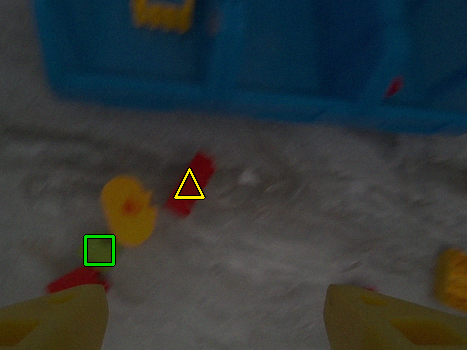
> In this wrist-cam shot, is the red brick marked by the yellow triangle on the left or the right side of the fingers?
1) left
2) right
1)
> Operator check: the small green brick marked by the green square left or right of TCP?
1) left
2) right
1)
